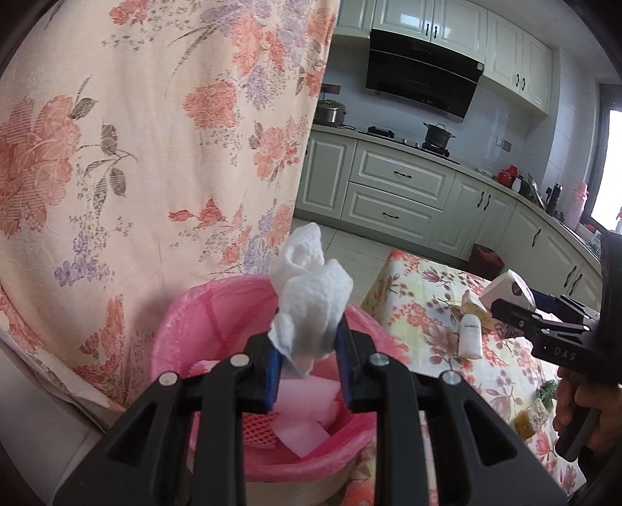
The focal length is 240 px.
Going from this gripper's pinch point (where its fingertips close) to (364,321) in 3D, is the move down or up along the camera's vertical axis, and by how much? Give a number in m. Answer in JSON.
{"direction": "down", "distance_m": 0.039}

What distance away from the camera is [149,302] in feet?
0.84

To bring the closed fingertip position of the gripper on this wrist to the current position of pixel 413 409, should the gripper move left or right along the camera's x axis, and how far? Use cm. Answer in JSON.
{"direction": "right", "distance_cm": 3.0}

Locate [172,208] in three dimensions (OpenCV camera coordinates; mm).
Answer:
(-172, -60, 262)

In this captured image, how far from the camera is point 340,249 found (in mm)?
1710

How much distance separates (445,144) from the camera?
1.52 m

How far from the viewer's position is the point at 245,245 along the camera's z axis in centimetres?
46.1

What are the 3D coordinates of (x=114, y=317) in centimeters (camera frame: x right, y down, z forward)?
(-19.7, 6.1, 17.7)

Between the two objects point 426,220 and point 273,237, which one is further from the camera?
point 426,220

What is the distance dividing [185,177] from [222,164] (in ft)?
0.19

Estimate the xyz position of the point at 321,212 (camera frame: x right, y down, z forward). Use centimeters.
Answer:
(9.3, -35.2, 189.7)

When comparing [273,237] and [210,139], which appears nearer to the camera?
[210,139]

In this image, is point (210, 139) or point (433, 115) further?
point (433, 115)

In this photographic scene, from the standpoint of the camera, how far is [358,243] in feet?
5.95

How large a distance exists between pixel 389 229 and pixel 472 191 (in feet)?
2.38

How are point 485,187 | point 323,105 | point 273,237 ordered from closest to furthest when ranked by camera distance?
point 273,237 → point 485,187 → point 323,105

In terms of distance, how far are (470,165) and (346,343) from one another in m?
2.34

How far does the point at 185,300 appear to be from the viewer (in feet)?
0.80

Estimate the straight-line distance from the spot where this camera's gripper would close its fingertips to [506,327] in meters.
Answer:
0.19

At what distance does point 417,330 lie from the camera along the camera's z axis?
359 millimetres

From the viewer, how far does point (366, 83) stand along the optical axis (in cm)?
161.1

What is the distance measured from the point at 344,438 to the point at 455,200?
5.849ft

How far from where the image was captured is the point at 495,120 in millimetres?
1432

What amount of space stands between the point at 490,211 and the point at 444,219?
402 mm

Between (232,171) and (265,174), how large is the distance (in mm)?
147

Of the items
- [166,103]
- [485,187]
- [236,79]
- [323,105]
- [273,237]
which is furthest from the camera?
[323,105]

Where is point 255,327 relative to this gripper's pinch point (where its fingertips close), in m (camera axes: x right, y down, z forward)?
(-0.078, 0.069, 0.202)
